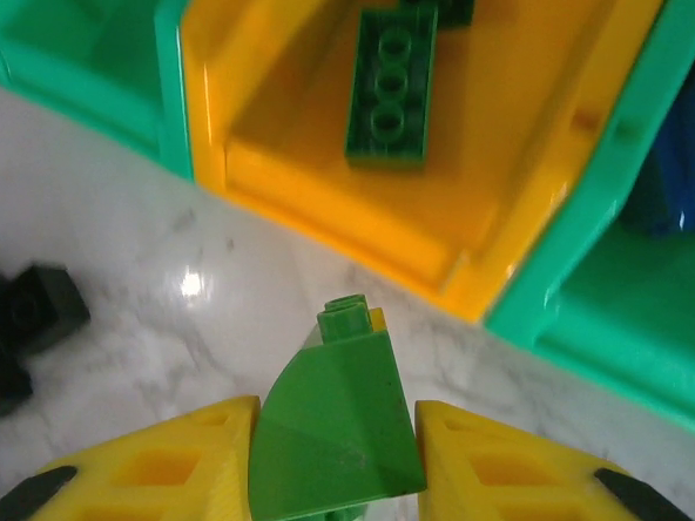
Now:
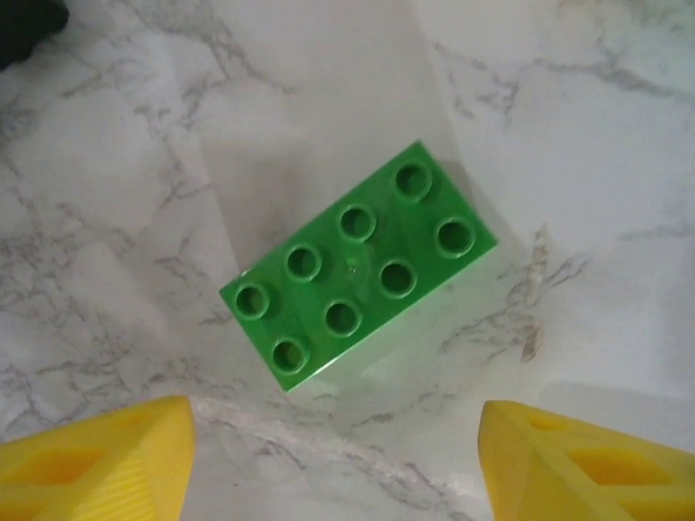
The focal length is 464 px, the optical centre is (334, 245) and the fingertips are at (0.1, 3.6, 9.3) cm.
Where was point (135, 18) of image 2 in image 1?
[135, 319]
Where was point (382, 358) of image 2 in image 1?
out of view
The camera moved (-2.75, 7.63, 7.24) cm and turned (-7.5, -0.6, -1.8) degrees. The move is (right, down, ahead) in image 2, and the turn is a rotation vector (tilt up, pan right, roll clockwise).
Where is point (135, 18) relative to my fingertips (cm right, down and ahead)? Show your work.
Same point in image 1: (135, 319)
Lens distortion: small
Corrected for the turn = (135, 319) rotated by (7.5, 0.6, 1.8) degrees = (142, 251)
Shift in y = 251 - 18 = 233 px
Pixels from centre = 251 - 245 = 6 px
Depth = (focal length * move down - pixels from centre * move ahead) / shift = (464 * 7.63 - 6 * 7.24) / 233 = (3540.32 - 43.44) / 233 = 3496.88 / 233 = 15.0 cm
Right of the camera ~ -6.5 cm
Down from the camera ~ -7.5 cm
Offset = (right, down, depth) - fingertips = (-6.5, -7.5, 15.0) - (0.1, 3.6, 9.3) = (-6.6, -11.1, 5.7) cm
If I closed now, would that point be between the fingertips? no
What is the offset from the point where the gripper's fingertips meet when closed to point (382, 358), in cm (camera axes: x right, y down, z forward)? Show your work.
Same point in image 1: out of view, so can't triangulate
Estimated depth ~ 12.9 cm
Right of the camera = (x - centre x) * depth / focal length = (382 - 334) * 12.9 / 464 = 1.3 cm
Down from the camera = (y - centre y) * depth / focal length = (358 - 245) * 12.9 / 464 = 3.1 cm
Offset = (right, down, depth) - fingertips = (1.3, 3.1, 12.9) - (0.1, 3.6, 9.3) = (1.2, -0.5, 3.6) cm
If I closed now, would that point be between the fingertips? no
